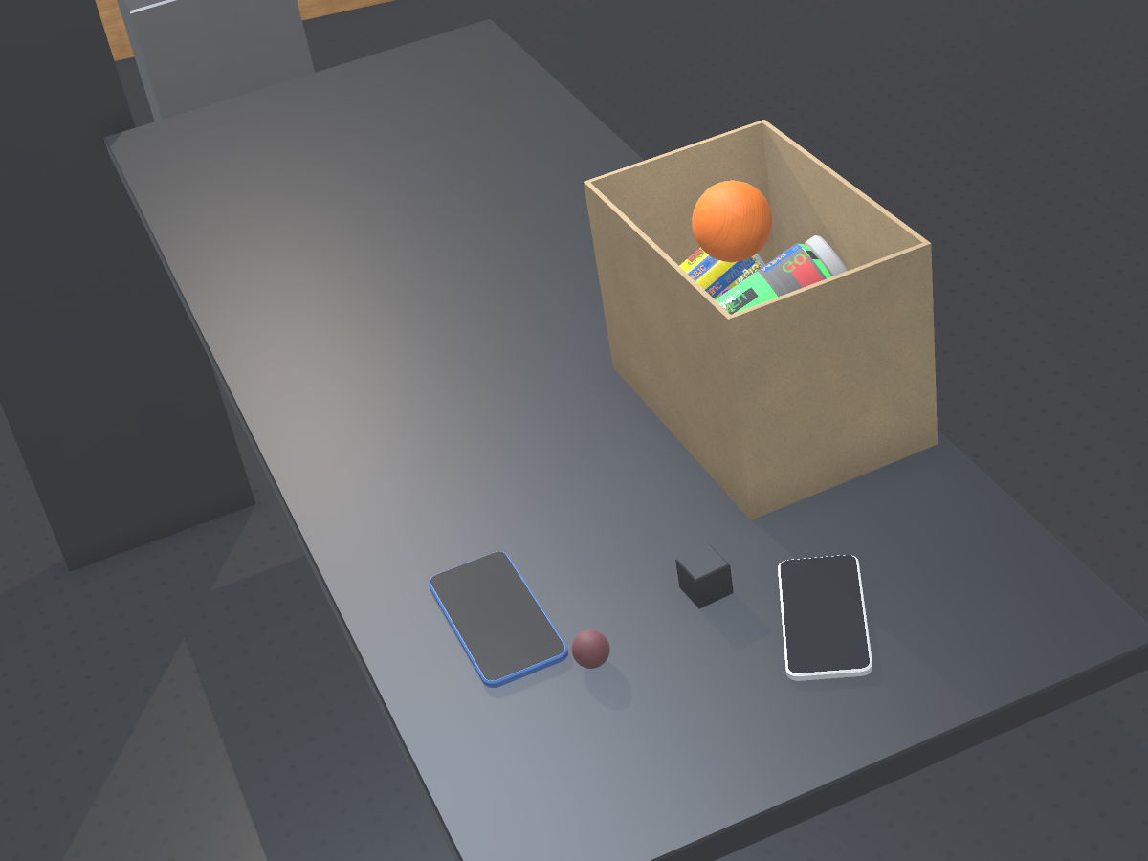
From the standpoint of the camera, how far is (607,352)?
1.899m

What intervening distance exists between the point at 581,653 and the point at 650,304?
1.200 feet

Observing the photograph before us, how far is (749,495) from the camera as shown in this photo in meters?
1.627

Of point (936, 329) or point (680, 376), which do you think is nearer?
point (680, 376)

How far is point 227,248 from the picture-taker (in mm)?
2204

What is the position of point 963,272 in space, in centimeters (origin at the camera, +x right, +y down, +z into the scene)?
(69.7, -28.3, 321.7)

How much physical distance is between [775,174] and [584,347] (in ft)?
0.907

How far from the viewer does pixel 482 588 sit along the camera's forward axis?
160.8cm

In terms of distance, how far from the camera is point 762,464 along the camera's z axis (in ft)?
5.297

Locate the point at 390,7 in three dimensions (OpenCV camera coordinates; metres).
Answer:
(-0.467, -1.080, 4.591)

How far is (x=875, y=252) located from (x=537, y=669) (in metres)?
0.499

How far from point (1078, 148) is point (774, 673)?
2.312 metres

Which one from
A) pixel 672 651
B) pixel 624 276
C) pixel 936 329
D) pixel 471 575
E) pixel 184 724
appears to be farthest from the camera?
pixel 936 329

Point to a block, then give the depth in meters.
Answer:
(704, 576), 1.539 meters

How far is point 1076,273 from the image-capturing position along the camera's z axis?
316.2 cm

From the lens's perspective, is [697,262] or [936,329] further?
[936,329]

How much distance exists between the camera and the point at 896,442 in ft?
5.479

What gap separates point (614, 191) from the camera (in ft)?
5.776
